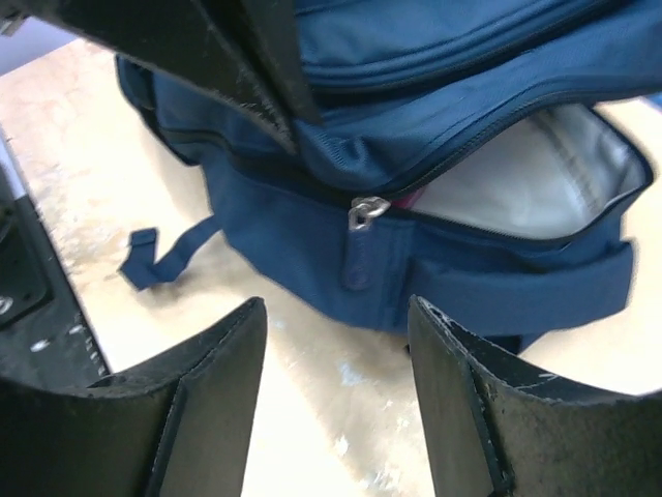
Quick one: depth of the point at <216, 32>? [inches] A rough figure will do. Approx. 4 inches
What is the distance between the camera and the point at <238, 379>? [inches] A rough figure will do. Approx. 4 inches
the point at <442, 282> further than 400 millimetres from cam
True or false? False
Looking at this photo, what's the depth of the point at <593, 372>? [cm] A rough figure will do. Approx. 28 centimetres
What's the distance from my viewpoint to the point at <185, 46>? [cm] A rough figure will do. Approx. 9 centimetres
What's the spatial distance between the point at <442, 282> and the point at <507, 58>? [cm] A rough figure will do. Approx. 10 centimetres
